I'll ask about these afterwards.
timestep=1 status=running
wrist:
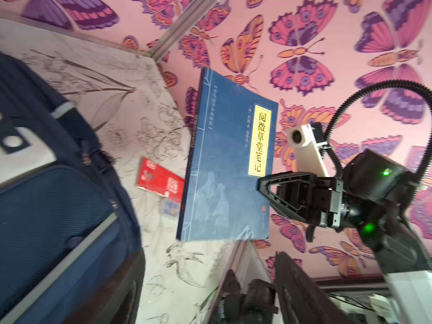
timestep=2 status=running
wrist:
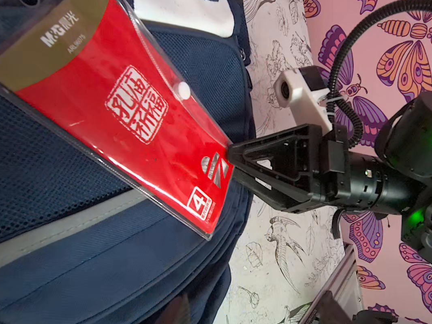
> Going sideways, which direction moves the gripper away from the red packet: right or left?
Right
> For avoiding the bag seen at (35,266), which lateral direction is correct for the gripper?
Right
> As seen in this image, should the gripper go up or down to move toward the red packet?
Up
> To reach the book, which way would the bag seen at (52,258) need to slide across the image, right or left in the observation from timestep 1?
Right
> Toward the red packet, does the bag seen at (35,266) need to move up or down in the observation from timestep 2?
Up
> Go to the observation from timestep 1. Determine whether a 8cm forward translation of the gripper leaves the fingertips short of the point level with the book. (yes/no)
Yes
